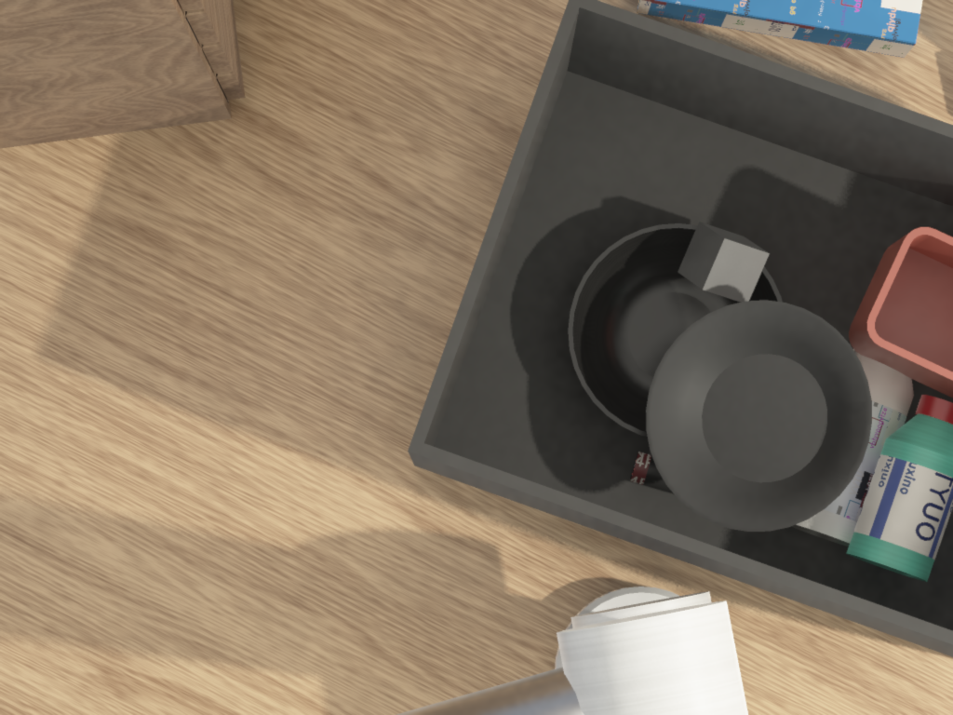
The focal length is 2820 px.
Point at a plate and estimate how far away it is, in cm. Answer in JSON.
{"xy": [758, 415], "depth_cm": 183.8}
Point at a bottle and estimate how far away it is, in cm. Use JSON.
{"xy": [909, 494], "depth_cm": 183.6}
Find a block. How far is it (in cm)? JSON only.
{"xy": [723, 263], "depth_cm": 185.7}
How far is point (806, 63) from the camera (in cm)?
195.3
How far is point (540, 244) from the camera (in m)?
1.94
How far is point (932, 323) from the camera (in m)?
1.89
